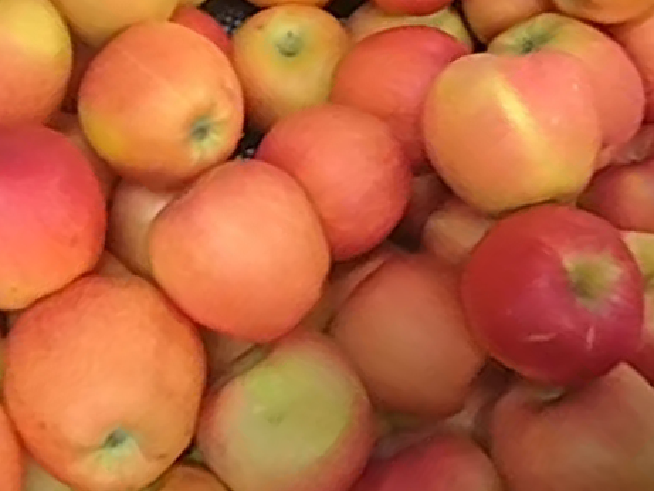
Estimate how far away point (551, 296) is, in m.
0.328
